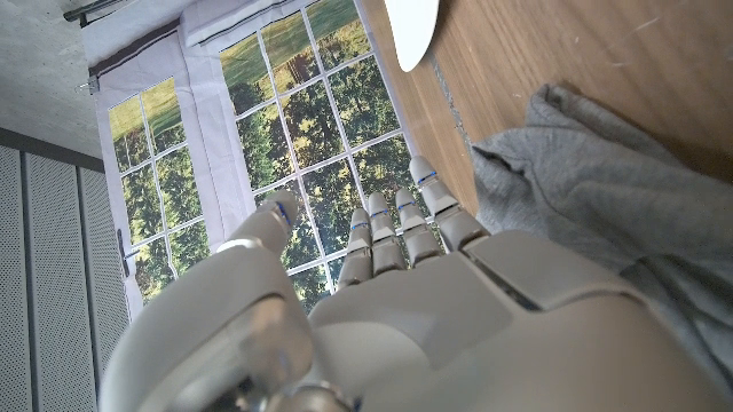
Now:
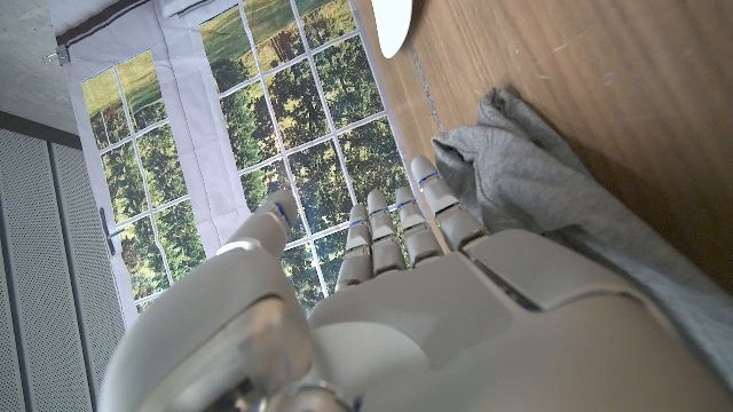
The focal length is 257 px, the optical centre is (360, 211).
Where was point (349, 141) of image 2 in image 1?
[364, 159]
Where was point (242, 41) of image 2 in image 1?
[259, 66]
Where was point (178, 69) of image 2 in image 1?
[197, 94]
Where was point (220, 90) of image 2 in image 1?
[237, 113]
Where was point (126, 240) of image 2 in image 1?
[140, 262]
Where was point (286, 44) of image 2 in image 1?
[302, 66]
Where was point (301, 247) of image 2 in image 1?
[315, 269]
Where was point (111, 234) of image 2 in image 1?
[126, 255]
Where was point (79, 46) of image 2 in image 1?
[109, 76]
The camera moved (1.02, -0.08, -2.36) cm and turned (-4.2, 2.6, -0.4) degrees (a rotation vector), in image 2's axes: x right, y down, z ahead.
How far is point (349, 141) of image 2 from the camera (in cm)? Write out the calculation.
Same point in image 1: (364, 159)
Lens distortion: small
Corrected for the turn = (364, 159) rotated by (4.2, -2.6, 0.4) degrees = (353, 139)
Disparity in x = 353 - 349 = 4 px, too small to triangulate
Estimated depth ≈ 60.3 cm
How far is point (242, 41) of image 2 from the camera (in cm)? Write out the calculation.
Same point in image 1: (259, 66)
Lens distortion: small, but non-square pixels can throw off triangulation
Estimated depth ≈ 66.3 cm
